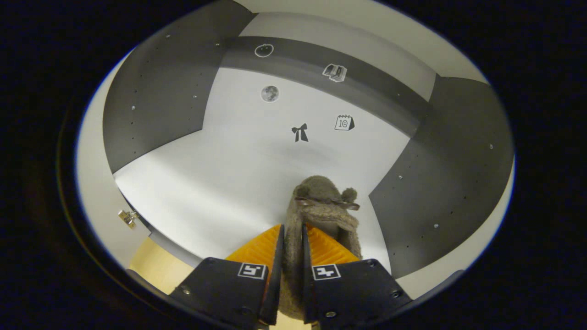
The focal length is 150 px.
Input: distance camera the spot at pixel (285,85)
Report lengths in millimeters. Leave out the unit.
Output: 252
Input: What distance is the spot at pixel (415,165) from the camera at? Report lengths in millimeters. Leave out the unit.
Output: 214
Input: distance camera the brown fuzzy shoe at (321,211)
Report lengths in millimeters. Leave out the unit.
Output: 130
